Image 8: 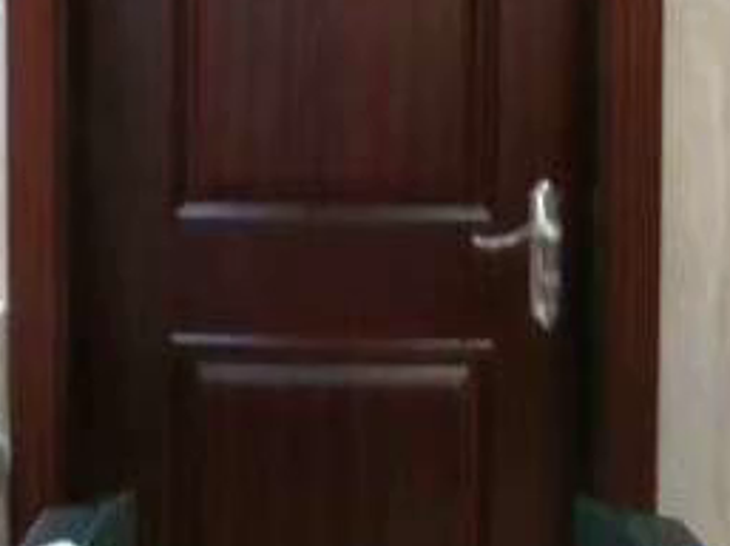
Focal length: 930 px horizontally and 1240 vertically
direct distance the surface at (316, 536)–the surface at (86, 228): 45 cm.
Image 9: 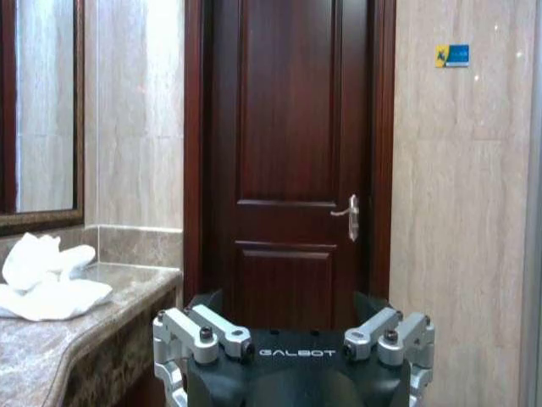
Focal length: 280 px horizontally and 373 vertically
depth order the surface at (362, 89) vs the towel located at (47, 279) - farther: The surface at (362, 89).
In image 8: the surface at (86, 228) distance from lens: 123 cm.
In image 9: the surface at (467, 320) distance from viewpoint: 105 cm.
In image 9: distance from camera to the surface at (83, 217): 104 cm.
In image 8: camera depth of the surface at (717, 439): 118 cm.
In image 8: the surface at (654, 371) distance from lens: 116 cm.
